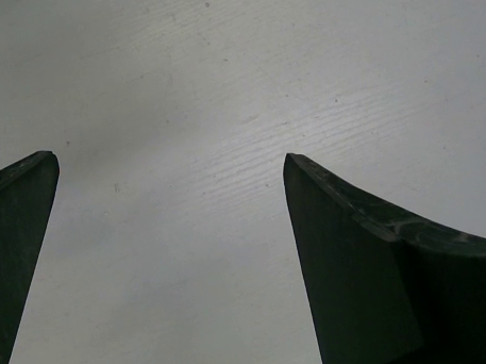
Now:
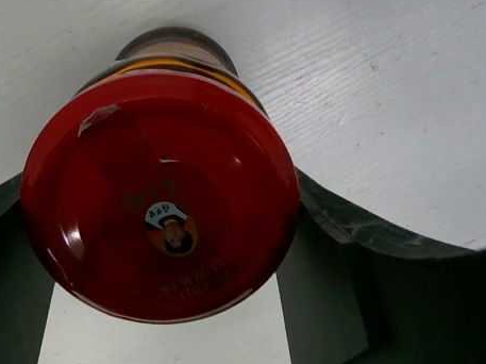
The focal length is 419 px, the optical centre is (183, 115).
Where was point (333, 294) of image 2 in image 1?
on the gripper
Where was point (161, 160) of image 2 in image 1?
out of view
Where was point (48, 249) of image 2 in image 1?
on the gripper
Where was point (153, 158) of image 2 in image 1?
out of view
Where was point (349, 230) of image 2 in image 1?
on the gripper
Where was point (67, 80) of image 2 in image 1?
out of view
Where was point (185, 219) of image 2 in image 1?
out of view
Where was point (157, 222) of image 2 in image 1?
out of view
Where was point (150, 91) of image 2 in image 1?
out of view
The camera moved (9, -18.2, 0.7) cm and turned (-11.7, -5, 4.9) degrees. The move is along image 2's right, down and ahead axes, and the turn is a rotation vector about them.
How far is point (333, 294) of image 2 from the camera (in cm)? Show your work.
In image 1: it moves with the camera, so can't triangulate
Estimated depth ≈ 7.9 cm
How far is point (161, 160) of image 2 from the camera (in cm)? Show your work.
In image 1: out of view, so can't triangulate
Estimated depth ≈ 9.6 cm
